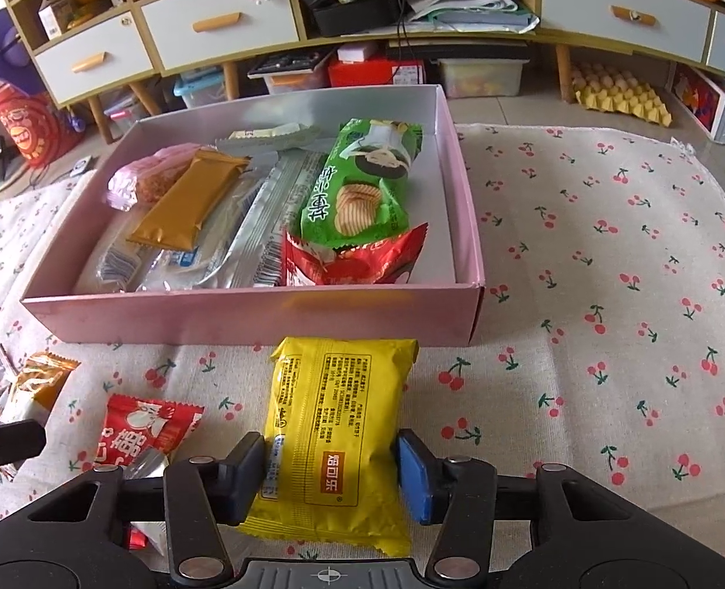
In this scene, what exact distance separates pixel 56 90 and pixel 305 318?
1.278 metres

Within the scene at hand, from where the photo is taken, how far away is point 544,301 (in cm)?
21.7

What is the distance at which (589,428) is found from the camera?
17.2 centimetres

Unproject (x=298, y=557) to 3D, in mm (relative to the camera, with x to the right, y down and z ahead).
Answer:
(-23, 99, 143)

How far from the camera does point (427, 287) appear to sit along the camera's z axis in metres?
0.175

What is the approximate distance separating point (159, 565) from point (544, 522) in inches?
6.33

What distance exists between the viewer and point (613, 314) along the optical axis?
0.208 meters

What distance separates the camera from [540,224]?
10.00 inches

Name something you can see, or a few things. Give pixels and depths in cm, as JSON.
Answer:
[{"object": "gold bar", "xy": [189, 201], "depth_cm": 24.4}, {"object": "yellow packet", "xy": [338, 400], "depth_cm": 13.6}, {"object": "green crisp pack", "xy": [358, 190], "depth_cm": 22.5}, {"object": "pink box", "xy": [242, 318], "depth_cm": 19.8}]

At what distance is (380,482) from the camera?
0.122 meters

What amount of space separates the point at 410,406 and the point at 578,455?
3.16 inches

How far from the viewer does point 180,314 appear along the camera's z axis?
0.197 metres

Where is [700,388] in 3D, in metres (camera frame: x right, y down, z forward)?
(0.177, 0.043, 0.173)

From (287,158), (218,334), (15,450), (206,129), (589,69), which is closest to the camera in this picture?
(15,450)

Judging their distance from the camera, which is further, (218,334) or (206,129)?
(206,129)

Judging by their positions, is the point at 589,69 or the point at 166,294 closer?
the point at 166,294

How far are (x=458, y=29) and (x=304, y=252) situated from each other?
2.847ft

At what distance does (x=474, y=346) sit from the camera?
207 mm
